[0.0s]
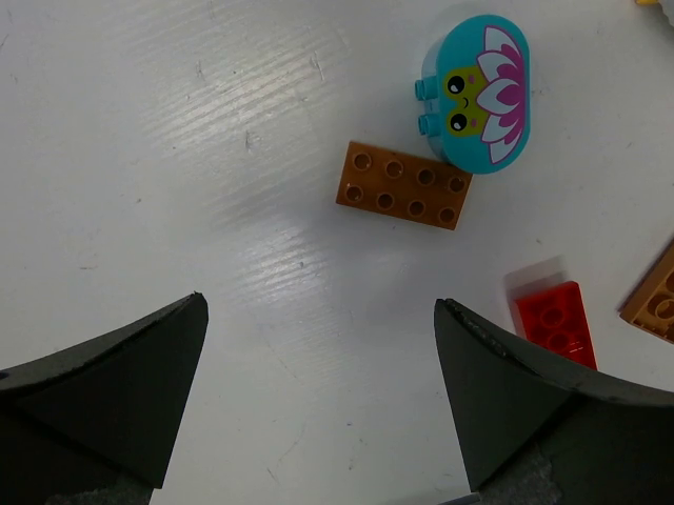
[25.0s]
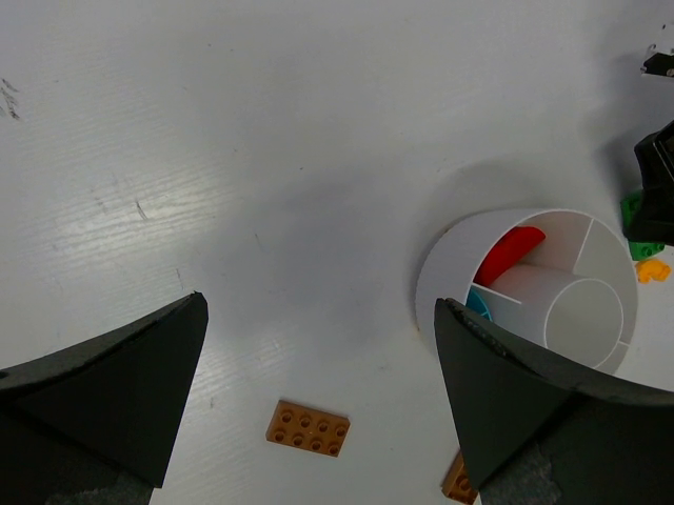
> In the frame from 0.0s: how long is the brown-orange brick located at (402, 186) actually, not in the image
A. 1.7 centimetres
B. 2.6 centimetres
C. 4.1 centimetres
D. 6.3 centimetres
D.
